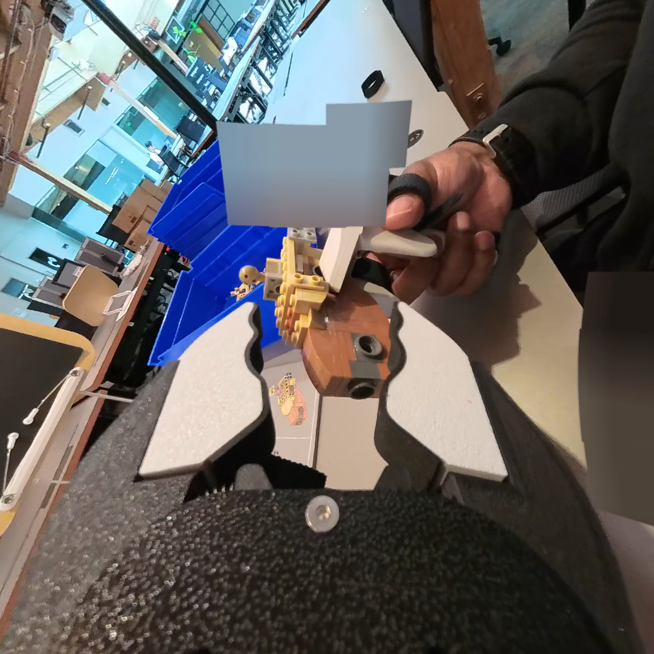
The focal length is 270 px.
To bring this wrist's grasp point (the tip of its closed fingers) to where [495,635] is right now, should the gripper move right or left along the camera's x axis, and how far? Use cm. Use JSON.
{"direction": "right", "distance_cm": 2.3}

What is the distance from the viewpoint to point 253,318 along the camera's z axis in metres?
0.11

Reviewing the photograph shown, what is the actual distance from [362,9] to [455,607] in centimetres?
178.8

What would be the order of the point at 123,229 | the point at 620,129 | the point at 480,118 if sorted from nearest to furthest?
the point at 620,129 → the point at 480,118 → the point at 123,229

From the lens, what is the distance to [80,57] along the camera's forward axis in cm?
463.0

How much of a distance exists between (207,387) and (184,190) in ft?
3.04

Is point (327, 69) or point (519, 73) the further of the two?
point (519, 73)

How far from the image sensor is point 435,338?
0.328ft

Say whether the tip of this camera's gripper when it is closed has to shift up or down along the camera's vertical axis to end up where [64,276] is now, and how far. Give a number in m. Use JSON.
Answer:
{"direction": "up", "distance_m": 0.384}

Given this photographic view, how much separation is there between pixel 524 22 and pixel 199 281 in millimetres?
2534

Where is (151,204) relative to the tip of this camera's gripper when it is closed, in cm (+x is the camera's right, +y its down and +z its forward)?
(-154.3, -106.9, 226.9)

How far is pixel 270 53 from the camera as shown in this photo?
461.0 cm

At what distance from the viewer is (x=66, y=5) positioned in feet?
12.64

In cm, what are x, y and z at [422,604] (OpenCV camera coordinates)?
(1.4, 4.0, 4.0)

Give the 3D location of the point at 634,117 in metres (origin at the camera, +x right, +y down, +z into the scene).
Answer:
(0.183, -0.125, 0.164)

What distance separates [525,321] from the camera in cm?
21.3

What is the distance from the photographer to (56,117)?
16.095 ft

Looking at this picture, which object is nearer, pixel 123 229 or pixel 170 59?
pixel 123 229

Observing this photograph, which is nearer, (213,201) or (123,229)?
(213,201)

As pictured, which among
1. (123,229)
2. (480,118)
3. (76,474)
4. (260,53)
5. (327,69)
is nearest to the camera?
(76,474)

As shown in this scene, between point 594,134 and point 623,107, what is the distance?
6.6 cm

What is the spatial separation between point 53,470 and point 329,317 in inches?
78.40

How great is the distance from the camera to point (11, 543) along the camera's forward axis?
1.32 metres

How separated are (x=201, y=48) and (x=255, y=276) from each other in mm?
7178

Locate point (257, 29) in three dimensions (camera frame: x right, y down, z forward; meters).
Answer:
(-1.101, -4.699, 4.338)

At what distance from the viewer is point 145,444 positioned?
2.53 inches

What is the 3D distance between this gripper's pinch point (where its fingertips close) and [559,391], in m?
0.17
